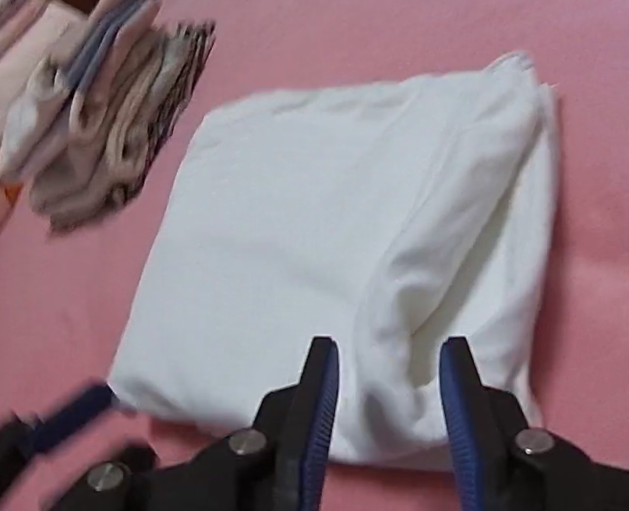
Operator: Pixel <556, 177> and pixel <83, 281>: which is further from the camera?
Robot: pixel <83, 281>
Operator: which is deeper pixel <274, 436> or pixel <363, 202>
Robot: pixel <363, 202>
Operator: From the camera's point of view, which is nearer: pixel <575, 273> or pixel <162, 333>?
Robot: pixel <575, 273>
